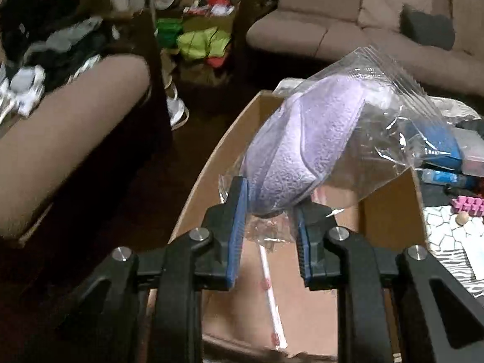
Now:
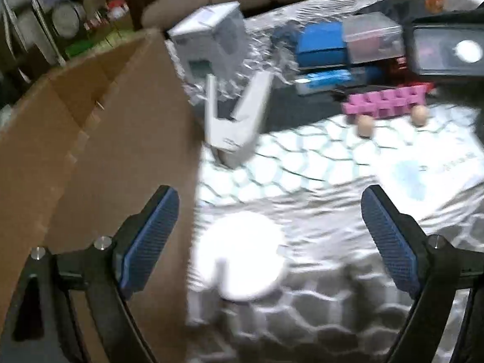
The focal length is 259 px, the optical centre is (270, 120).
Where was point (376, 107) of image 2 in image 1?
[470, 208]
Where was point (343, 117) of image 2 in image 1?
[450, 207]
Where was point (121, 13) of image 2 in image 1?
[223, 12]
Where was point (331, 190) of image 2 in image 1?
[442, 253]
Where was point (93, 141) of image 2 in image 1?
[415, 209]
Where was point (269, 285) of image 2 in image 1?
hidden
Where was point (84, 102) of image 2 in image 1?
hidden
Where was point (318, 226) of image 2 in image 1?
hidden
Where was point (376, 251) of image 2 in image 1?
hidden
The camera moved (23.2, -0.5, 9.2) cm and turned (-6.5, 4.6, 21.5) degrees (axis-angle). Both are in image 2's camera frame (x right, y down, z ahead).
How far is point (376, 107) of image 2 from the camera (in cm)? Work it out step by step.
In image 1: (470, 208)
Lens distortion: too large to triangulate
Estimated depth ≈ 28.4 cm
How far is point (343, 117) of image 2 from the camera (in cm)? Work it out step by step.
In image 1: (450, 207)
Lens distortion: too large to triangulate
Estimated depth ≈ 30.7 cm
